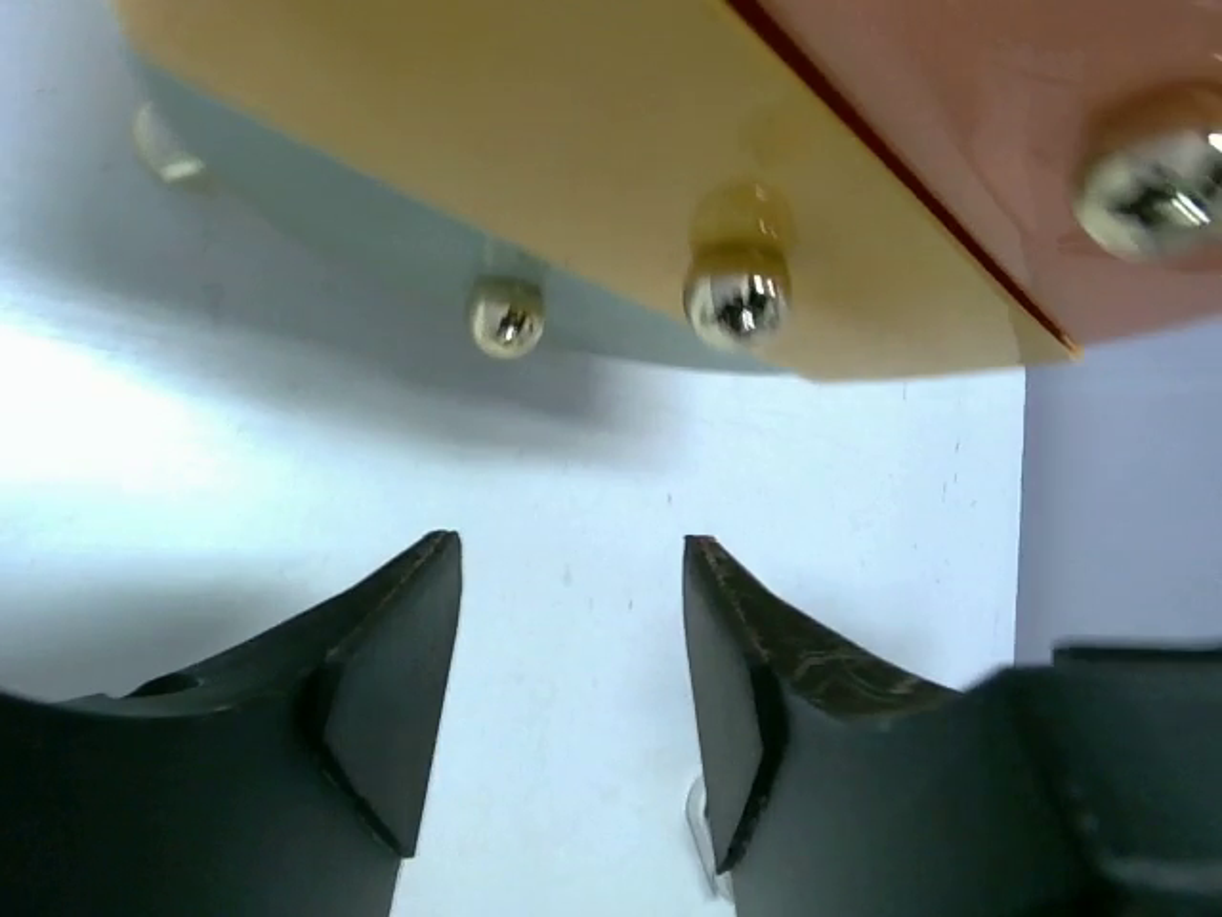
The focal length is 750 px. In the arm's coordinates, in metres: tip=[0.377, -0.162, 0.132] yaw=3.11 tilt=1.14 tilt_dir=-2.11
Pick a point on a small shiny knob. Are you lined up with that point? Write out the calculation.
Small shiny knob: at (506, 306)
Going straight down, the gripper lands at: (301, 526)
Gap right in the picture ≈ 0.029 m
Gap up in the picture ≈ 0.063 m
Picture right, in the arm's axes = (cos(yaw), sin(yaw)) = (cos(3.11), sin(3.11)) = (-1.000, 0.032)
Picture up, in the arm's axes = (-sin(yaw), cos(yaw)) = (-0.032, -1.000)
Move = gap right × picture right + gap up × picture up = 0.029 × (-1.000, 0.032) + 0.063 × (-0.032, -1.000) = (-0.031, -0.062) m
Target = tip + move = (0.377, -0.162) + (-0.031, -0.062) = (0.346, -0.224) m
Distance to move = √((-0.031)² + (-0.062)²) = 0.069 m
Lined up (within 0.02 m)? 0.069 ≥ 0.02, so no
